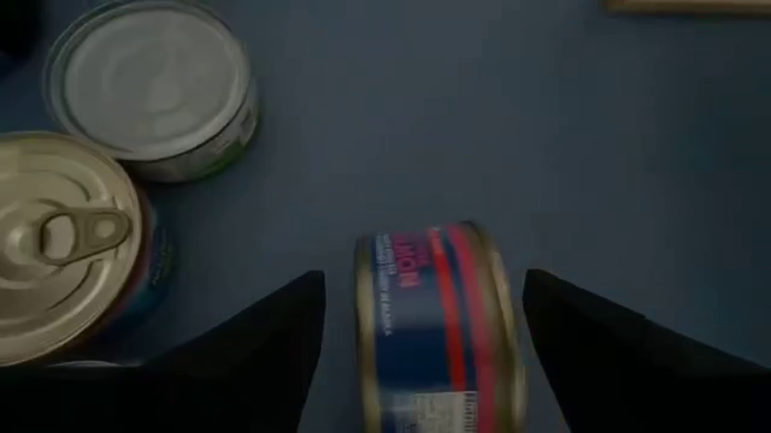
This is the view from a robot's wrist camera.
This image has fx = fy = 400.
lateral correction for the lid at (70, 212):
left
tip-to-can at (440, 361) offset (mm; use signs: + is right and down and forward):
[3, 15, -13]
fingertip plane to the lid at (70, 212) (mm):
40
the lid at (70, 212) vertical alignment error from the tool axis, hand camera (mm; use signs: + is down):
-8
